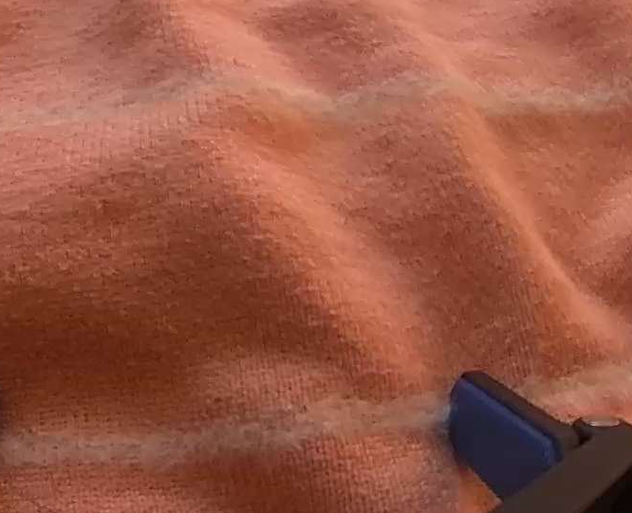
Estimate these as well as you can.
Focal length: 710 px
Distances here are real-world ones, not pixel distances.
So how far is the point at column 594, row 501 from the point at column 64, row 0? No need to be exact. Reply in plain English.
Answer:
Straight-line distance, the point at column 594, row 501 to the point at column 64, row 0: 0.20 m.
how far apart the point at column 380, row 271 and the point at column 313, row 433
No need to be exact. Reply in plain English.
Answer:
The straight-line distance between the point at column 380, row 271 and the point at column 313, row 433 is 0.04 m.
Estimate depth: the point at column 594, row 501. No need to be exact. Reply in plain English.
Answer:
Relative to the camera, the point at column 594, row 501 sits at a depth of 0.08 m.
